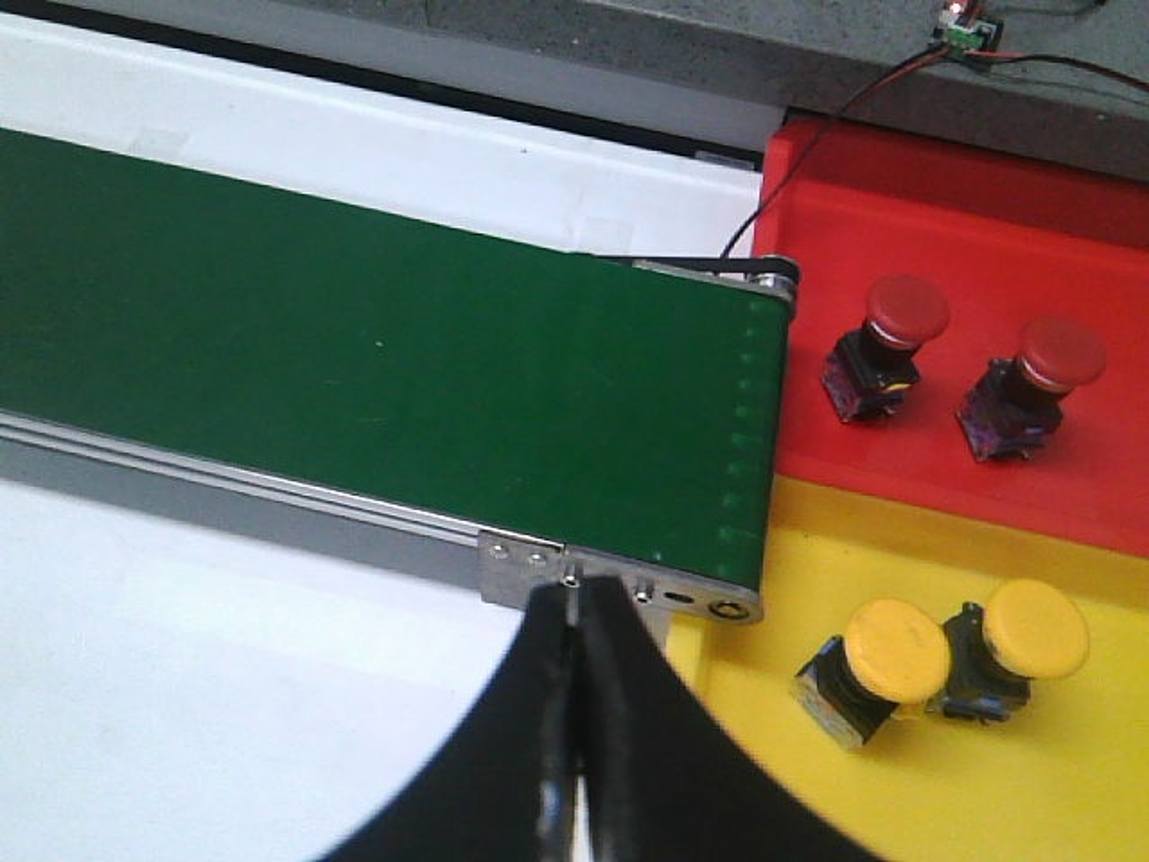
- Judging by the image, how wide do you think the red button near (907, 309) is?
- ~3.6 centimetres
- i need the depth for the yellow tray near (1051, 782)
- ~37.1 centimetres
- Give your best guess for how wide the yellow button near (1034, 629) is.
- ~3.7 centimetres
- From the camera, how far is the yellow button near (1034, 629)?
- ~32.7 centimetres
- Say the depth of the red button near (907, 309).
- ~40.7 centimetres
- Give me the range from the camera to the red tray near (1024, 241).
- ~54.3 centimetres
